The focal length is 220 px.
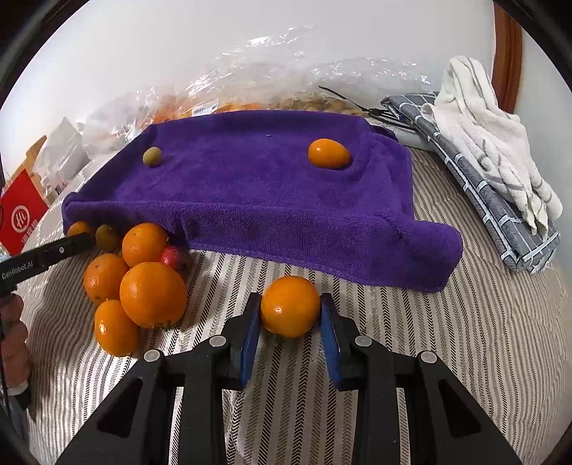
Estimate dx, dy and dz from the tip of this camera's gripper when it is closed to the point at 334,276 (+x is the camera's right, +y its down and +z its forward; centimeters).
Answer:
(2.7, -1.5, 1.1)

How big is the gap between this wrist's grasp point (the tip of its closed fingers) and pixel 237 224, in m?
0.059

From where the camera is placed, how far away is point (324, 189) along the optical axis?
18.7cm

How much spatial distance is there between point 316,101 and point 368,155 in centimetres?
19.3

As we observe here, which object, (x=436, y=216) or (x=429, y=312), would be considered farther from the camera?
(x=436, y=216)

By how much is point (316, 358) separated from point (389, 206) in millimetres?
101

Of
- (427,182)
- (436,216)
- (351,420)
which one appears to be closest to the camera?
(351,420)

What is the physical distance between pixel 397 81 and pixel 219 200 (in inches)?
12.04

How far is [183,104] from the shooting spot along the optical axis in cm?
30.8

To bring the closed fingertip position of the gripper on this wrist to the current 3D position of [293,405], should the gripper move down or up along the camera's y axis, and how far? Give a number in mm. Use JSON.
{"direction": "down", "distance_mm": 45}

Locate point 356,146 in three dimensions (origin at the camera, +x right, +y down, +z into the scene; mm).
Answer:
(69, -101, 208)

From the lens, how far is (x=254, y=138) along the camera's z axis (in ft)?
0.874

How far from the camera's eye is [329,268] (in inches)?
5.47

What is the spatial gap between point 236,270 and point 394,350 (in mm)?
112

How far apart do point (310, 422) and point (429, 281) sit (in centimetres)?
11.3

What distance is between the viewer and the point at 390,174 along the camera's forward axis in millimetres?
159

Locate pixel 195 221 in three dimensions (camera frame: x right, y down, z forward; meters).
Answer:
(-0.063, -0.015, 0.137)

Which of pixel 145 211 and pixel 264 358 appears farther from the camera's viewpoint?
pixel 145 211

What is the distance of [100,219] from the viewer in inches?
5.99

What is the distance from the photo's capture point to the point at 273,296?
0.337 ft

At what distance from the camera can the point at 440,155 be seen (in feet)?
0.683

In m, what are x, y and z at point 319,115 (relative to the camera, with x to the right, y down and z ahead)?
(0.037, -0.167, 0.251)

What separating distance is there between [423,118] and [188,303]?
0.322 m

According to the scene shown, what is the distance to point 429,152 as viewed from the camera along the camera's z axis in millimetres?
269

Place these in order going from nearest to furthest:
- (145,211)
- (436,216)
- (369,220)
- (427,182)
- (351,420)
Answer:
1. (351,420)
2. (369,220)
3. (145,211)
4. (436,216)
5. (427,182)

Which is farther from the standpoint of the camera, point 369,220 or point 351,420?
point 369,220

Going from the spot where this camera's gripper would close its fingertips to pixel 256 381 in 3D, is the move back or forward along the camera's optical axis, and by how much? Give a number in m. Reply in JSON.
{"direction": "back", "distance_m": 0.031}
